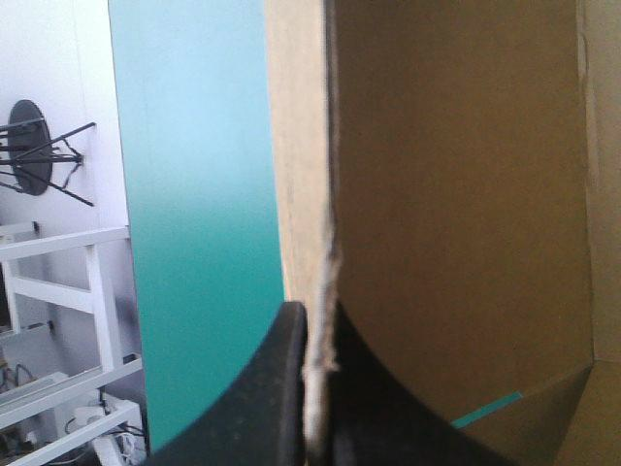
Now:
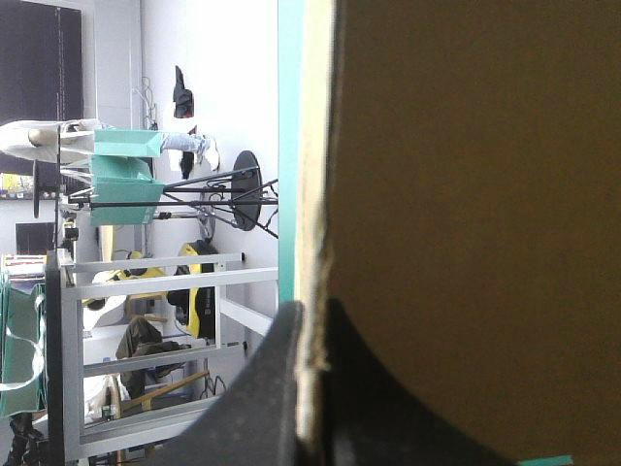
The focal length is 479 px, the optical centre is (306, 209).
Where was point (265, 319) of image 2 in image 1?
[75, 291]
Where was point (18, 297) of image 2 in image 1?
out of view
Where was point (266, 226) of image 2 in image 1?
[63, 187]
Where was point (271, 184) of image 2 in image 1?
[65, 139]
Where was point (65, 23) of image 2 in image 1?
out of view
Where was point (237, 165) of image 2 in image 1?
[13, 117]
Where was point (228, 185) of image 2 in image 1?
[5, 143]
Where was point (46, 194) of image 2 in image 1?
out of view
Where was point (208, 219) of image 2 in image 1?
out of view
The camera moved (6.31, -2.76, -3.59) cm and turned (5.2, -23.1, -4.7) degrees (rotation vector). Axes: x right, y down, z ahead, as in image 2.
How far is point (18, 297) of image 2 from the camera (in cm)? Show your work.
In image 1: out of view, so can't triangulate
Estimated depth ≈ 146.6 cm
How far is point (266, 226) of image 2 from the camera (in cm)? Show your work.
In image 1: (63, 187)
Lens distortion: small
Corrected for the turn = (63, 187) rotated by (-5.2, 23.1, 4.7) degrees = (275, 221)
Shift in x = 275 − 266 = 9 px, too small to triangulate
Estimated depth ≈ 263.2 cm
